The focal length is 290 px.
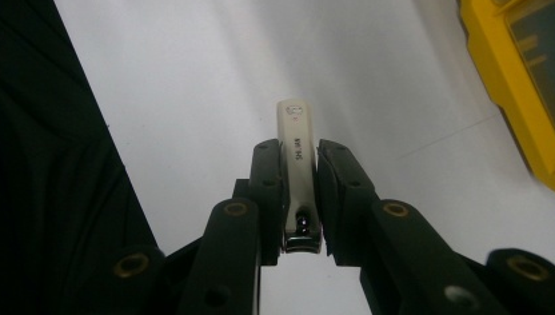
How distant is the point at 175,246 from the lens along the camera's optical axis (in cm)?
24.3

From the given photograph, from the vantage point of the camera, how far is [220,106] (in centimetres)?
24.2

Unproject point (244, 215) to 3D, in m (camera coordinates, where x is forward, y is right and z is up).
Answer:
(0.069, -0.008, -0.014)

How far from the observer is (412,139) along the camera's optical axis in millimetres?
236

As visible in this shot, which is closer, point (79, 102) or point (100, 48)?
point (100, 48)

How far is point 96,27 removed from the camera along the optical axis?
245 millimetres

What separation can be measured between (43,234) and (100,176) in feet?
0.274

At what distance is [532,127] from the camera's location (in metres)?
0.207

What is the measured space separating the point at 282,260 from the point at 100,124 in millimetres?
235

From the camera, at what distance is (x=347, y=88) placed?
0.783ft

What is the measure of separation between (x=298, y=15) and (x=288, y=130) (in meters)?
0.177

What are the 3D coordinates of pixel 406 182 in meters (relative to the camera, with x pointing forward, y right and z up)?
(0.236, 0.104, -0.020)

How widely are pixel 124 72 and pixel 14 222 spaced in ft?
0.685

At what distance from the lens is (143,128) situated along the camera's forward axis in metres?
0.244

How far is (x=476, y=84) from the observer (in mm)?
233

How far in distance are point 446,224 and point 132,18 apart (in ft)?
1.024

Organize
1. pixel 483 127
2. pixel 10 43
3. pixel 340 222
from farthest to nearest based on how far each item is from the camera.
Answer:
pixel 10 43 → pixel 483 127 → pixel 340 222

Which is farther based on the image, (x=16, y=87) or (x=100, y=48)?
(x=16, y=87)

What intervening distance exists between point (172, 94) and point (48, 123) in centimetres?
16.6

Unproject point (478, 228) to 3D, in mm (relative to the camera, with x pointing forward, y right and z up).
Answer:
(232, 161, -57)

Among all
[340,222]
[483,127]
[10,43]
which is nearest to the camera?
[340,222]

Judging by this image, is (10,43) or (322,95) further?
(10,43)

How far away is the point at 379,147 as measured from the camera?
23.7 centimetres
